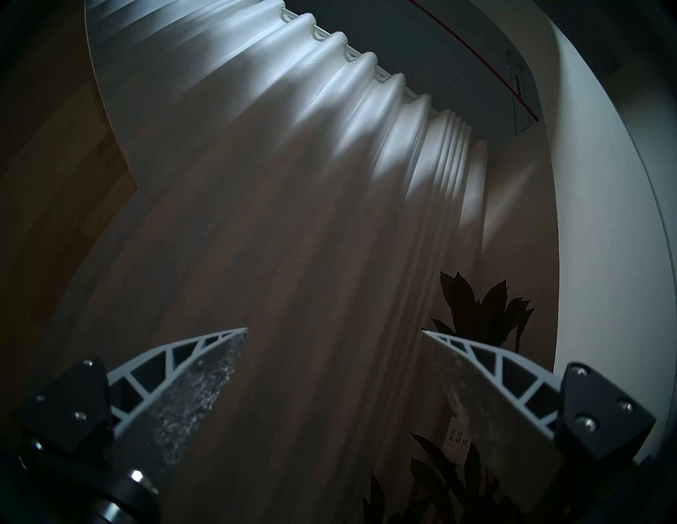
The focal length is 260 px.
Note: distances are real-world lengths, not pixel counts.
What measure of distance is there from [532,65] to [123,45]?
1.70m

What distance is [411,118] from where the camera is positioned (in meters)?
1.50

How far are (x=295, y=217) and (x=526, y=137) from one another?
1733 millimetres

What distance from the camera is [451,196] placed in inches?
55.53

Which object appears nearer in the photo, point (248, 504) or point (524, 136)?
point (248, 504)

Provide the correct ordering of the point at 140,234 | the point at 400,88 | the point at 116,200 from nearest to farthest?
the point at 116,200 → the point at 140,234 → the point at 400,88

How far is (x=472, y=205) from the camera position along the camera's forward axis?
4.977 feet

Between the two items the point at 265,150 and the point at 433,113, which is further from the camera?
the point at 433,113

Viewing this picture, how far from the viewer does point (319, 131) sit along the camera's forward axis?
1166 millimetres

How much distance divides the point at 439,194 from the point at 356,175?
1.692 feet

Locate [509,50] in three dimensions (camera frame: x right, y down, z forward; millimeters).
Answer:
(2196, -2633, 2567)

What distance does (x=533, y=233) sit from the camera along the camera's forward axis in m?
1.23

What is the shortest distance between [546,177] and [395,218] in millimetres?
971

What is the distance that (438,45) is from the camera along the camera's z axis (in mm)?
2829

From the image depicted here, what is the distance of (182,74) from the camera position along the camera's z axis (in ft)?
3.16

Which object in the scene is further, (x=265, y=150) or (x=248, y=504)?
(x=265, y=150)

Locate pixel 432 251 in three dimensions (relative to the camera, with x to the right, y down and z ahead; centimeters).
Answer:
(47.7, -4.2, 123.2)

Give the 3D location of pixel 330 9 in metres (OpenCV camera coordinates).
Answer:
(-0.050, -3.419, 2.959)

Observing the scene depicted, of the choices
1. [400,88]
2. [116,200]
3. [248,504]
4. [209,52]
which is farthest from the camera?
[400,88]

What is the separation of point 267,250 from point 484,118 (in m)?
3.79

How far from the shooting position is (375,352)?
94.7 cm

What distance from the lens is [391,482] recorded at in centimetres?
82.2

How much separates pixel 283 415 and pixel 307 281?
1.447 feet
